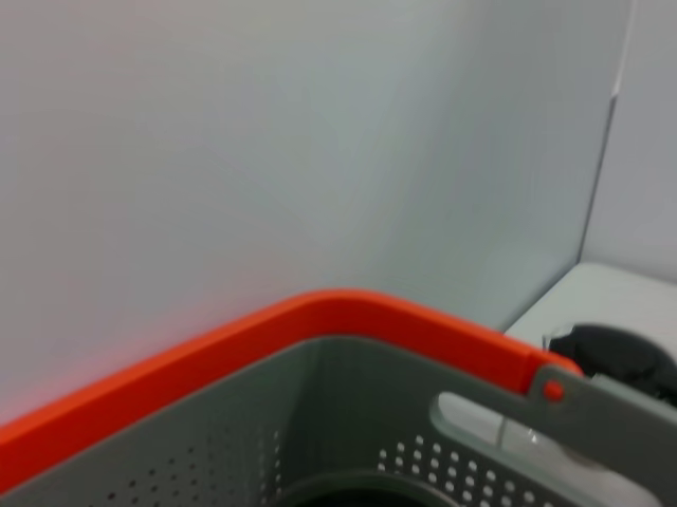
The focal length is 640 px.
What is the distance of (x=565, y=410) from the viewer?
283mm

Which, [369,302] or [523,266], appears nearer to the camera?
[369,302]

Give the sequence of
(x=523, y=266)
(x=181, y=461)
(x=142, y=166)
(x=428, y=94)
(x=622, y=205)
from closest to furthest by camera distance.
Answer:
(x=142, y=166) → (x=181, y=461) → (x=428, y=94) → (x=523, y=266) → (x=622, y=205)

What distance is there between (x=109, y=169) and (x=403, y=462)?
219 mm

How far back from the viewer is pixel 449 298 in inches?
20.97

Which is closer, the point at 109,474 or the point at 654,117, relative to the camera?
the point at 109,474

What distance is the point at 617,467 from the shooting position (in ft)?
0.898

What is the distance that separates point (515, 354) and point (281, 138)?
14.9 cm

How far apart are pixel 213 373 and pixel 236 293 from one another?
43 millimetres

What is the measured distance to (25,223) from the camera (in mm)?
226

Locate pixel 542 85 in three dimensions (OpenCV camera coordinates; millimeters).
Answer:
(179, -147, 553)

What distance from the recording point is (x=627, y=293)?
727mm

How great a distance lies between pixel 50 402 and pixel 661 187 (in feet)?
2.287

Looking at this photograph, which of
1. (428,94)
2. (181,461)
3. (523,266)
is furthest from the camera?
(523,266)

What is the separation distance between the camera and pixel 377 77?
36.1 centimetres

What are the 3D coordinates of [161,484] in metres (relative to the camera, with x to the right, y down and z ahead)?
(-0.077, 0.103, 0.295)

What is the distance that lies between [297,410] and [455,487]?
91 millimetres

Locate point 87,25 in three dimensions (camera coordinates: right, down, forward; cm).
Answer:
(-8.3, -7.9, 22.2)

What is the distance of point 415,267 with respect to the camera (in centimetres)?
46.6

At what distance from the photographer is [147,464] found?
0.933ft

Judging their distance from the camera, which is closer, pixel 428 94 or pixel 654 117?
pixel 428 94

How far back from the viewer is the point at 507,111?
0.513 meters

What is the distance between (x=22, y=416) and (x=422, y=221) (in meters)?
0.289
